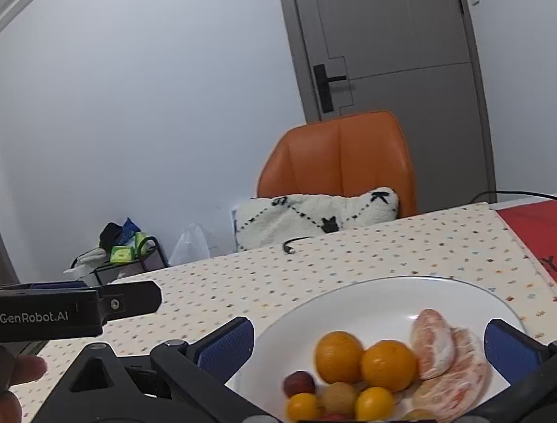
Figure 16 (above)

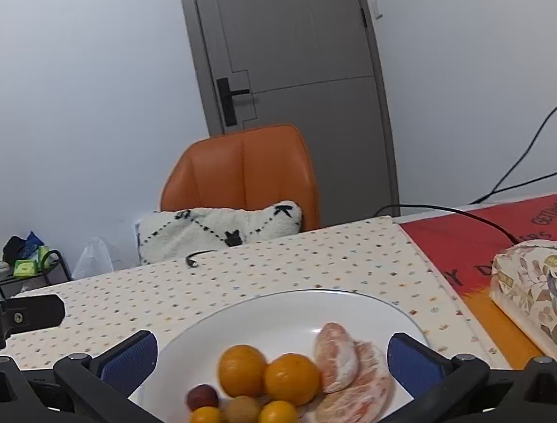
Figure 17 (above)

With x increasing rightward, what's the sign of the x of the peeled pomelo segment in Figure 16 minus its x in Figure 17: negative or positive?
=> Positive
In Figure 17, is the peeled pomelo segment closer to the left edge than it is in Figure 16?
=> Yes
